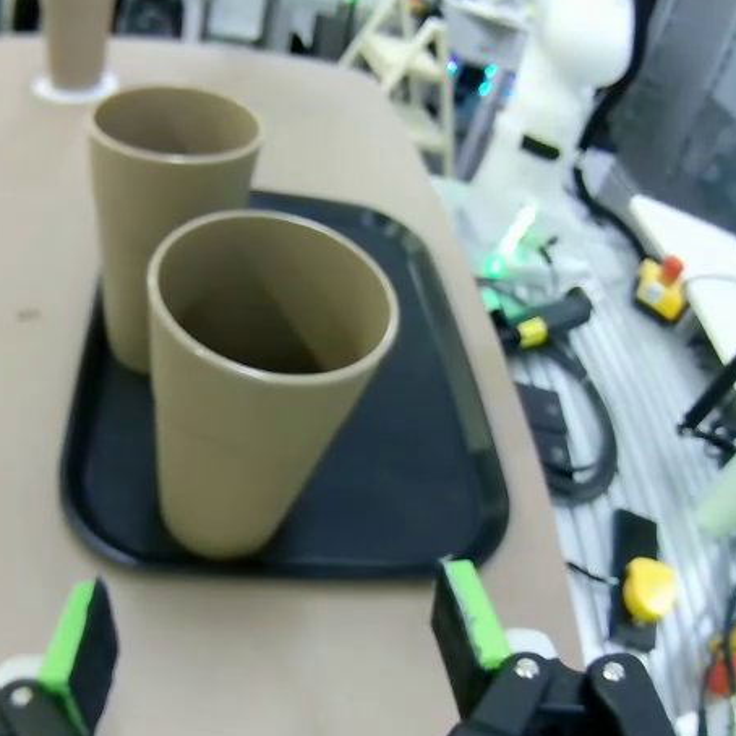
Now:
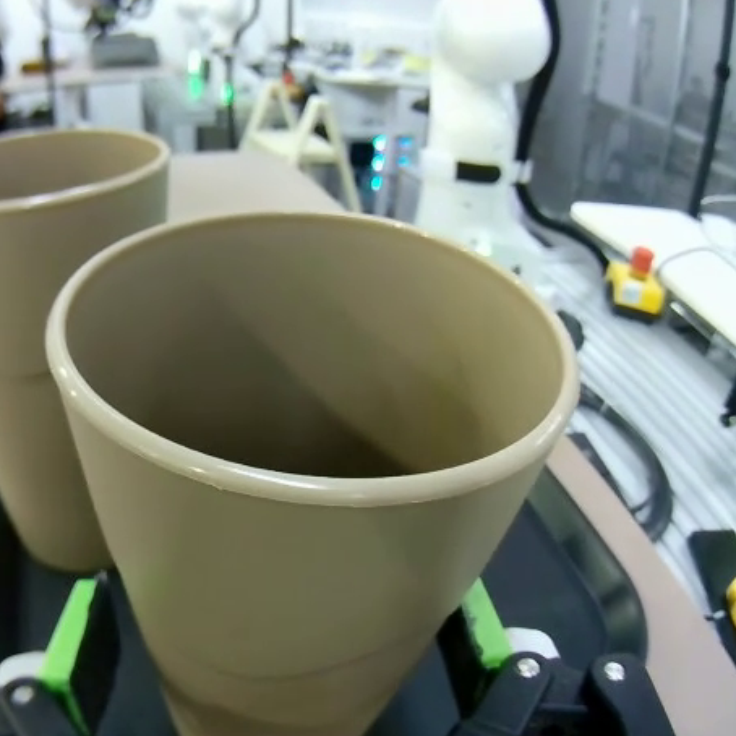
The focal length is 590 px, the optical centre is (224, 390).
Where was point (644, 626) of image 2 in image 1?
[505, 524]
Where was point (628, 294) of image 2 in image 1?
[649, 293]
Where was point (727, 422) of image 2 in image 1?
[680, 432]
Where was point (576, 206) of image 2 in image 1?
[636, 199]
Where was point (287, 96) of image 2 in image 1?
[409, 8]
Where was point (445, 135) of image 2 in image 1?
[520, 107]
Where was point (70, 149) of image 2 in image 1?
[201, 111]
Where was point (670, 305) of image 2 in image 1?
[687, 316]
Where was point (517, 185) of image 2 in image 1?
[574, 169]
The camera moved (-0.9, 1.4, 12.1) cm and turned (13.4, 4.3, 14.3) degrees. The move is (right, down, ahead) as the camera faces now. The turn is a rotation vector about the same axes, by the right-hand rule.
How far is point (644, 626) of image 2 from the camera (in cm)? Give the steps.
In image 1: (505, 524)
Lens distortion: too large to triangulate
Estimated depth ~ 18.6 cm
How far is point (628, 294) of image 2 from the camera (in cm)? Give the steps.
In image 1: (649, 293)
Lens distortion: too large to triangulate
Estimated depth ~ 69.3 cm
